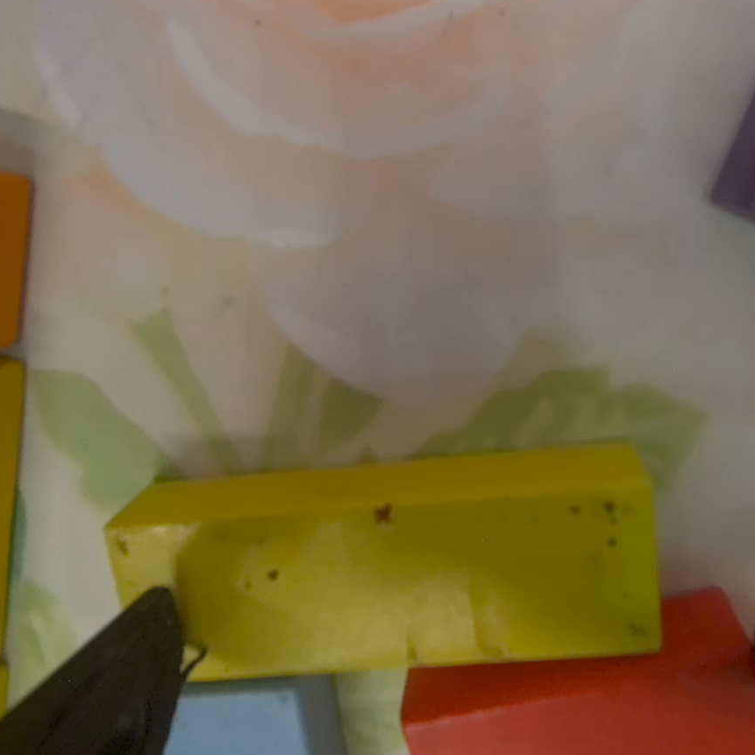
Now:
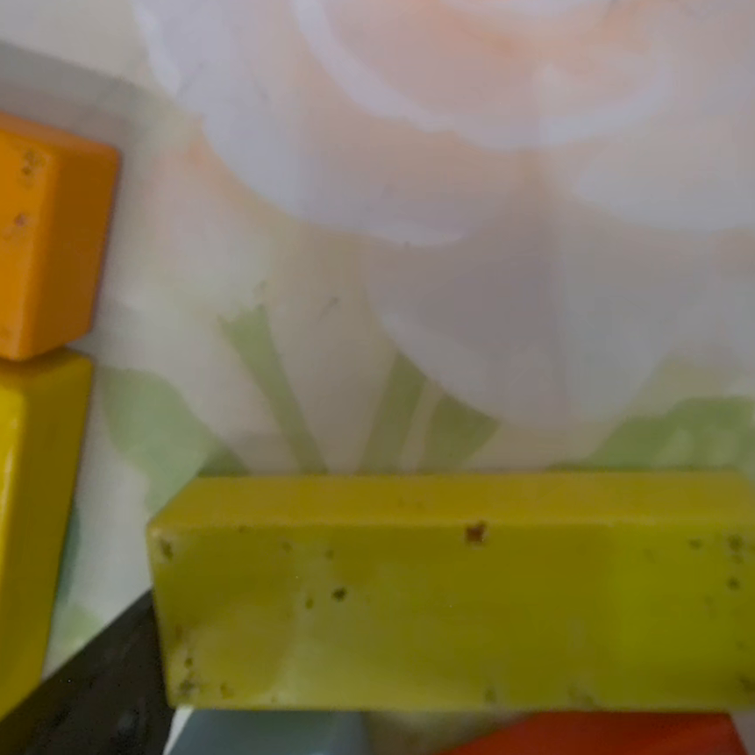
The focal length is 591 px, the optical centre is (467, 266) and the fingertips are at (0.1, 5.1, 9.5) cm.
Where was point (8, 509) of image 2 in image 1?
out of view
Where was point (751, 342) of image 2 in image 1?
[599, 316]
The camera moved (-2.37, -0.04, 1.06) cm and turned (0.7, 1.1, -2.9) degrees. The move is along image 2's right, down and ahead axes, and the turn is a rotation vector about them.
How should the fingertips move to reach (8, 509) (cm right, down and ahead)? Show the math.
Same point in image 1: out of view, so can't triangulate
Estimated depth ≈ 8.8 cm
Right of the camera ≈ -6.9 cm
Down from the camera ≈ 3.4 cm
Offset = (right, down, depth) − fingertips = (-6.9, 3.4, 8.8) − (0.1, 5.1, 9.5) = (-7.0, -1.7, -0.7) cm
Is that point where the fingertips would close? no
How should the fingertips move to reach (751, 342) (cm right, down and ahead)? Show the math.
Same point in image 1: (599, 316)
Lens distortion: small
Corrected for the turn = (599, 316) rotated by (-0.7, -1.1, 2.9) degrees = (584, 329)
Parallax in x = 584 − 751 = -167 px
Pixels from centre = 584 − 467 = 117 px
Depth = (focal length × move right − pixels from centre × move ahead) ÷ parallax = (591 × (-2.37) − 117 × 1.06) ÷ (-167) = (-1400.67 − 124.02) ÷ (-167) = -1524.69 ÷ (-167) = 9.1 cm
Right of the camera = (x − centre x) × depth ÷ focal length = (751 − 467) × 9.1 ÷ 591 = 4.4 cm
Down from the camera = (y − centre y) × depth ÷ focal length = (342 − 266) × 9.1 ÷ 591 = 1.2 cm
Offset = (right, down, depth) − fingertips = (4.4, 1.2, 9.1) − (0.1, 5.1, 9.5) = (4.3, -3.9, -0.4) cm
Is that point where the fingertips would close? no
